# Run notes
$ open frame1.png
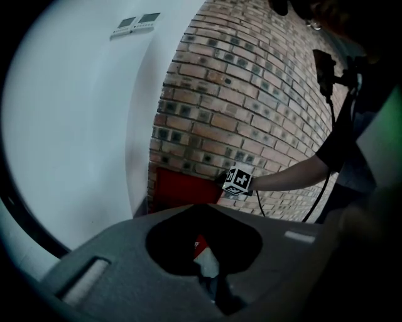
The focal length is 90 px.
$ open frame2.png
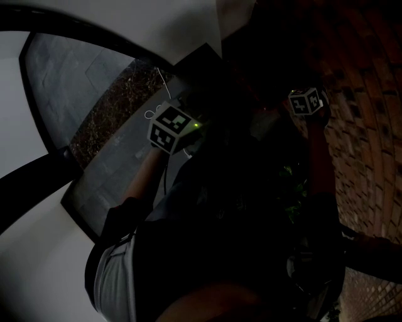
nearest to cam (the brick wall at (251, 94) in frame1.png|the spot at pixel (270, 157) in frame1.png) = The brick wall at (251, 94) in frame1.png
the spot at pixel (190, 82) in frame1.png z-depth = 34 centimetres
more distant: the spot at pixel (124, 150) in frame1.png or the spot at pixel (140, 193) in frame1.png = The spot at pixel (140, 193) in frame1.png
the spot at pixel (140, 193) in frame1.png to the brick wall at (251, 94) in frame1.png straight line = 73 centimetres
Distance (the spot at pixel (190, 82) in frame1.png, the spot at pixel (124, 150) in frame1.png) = 37 centimetres
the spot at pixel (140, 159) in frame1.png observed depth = 37 centimetres
